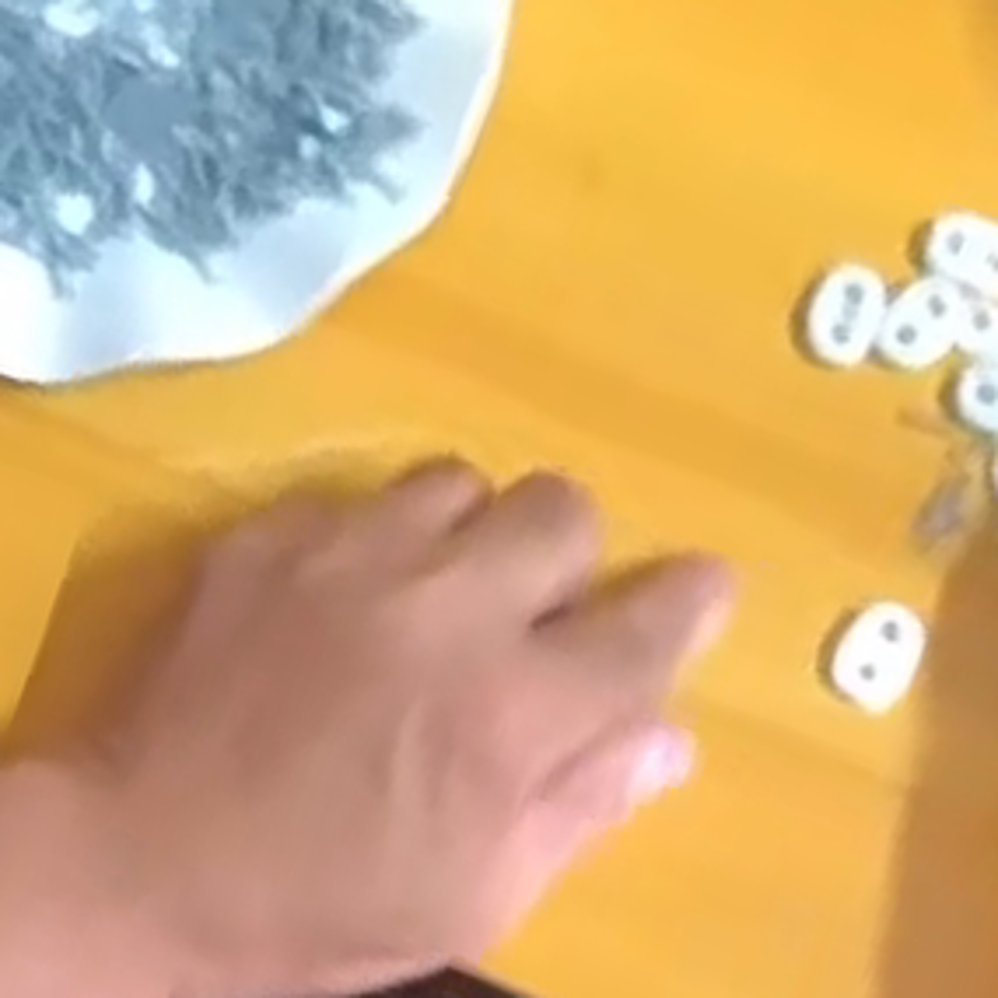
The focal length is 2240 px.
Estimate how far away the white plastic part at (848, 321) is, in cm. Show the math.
Endpoints: (860, 264), (823, 364)
True size ≈ 2.4 cm
Apparent size = sqrt((860 - 823)^2 + (364 - 264)^2) = 107 px
Distance = focal length * true size / apparent size = 2240 * 2.4 / 107 = 50.2 cm
